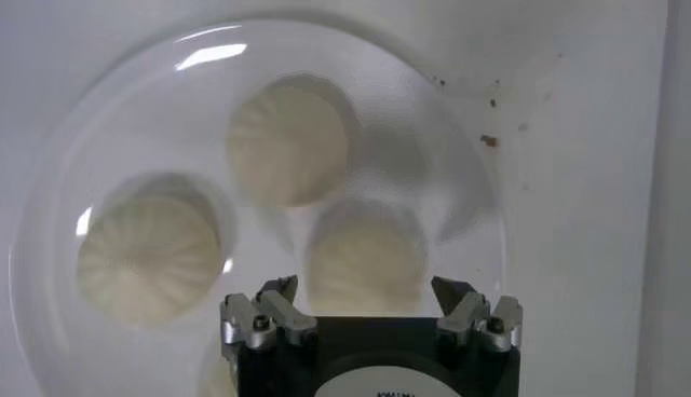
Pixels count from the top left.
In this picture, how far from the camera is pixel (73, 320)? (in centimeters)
22.6 cm
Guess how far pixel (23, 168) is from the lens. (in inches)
9.2 in
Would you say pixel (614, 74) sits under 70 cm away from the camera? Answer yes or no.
Yes
